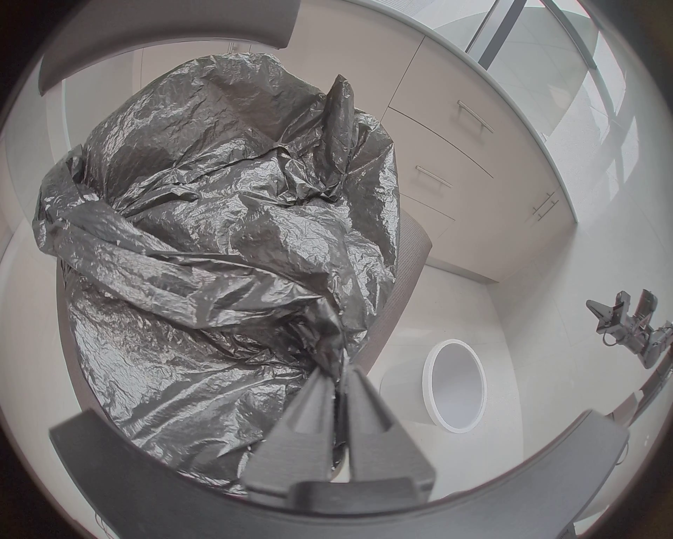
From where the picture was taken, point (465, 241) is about 29 in away.
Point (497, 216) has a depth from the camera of 23 in.
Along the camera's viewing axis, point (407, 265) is 7 in out.
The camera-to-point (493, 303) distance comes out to 41 in.
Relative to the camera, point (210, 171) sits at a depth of 5 in.
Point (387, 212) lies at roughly 6 in from the camera.
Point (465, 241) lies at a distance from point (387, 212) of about 31 in.
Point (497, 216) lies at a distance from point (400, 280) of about 31 in.
